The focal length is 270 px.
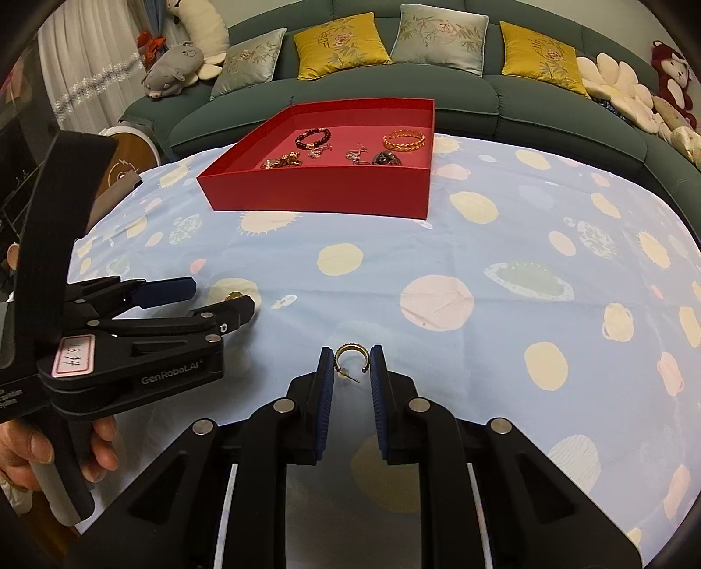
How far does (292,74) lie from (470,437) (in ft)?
4.954

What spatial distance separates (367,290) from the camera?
18.2 centimetres

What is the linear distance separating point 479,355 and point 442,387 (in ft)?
0.099

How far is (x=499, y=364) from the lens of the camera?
0.134 m

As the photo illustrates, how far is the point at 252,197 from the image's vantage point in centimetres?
24.9

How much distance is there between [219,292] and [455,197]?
226 millimetres

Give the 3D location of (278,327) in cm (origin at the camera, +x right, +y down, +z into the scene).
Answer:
(-4.8, 2.9, 17.3)

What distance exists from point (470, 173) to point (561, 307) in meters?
0.178

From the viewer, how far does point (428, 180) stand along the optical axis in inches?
7.36

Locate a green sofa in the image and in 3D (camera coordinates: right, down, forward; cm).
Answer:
(460,92), at (34.4, -60.0, 63.6)

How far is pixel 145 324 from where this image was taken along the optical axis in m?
0.099

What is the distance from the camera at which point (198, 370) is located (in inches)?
3.87

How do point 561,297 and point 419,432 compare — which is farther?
point 561,297

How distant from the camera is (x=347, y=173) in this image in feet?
0.661

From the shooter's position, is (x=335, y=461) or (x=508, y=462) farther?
(x=335, y=461)

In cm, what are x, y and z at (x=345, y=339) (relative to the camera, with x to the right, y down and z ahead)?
(-0.3, 3.4, 16.1)

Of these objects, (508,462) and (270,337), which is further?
(270,337)

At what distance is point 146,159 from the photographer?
0.918 meters
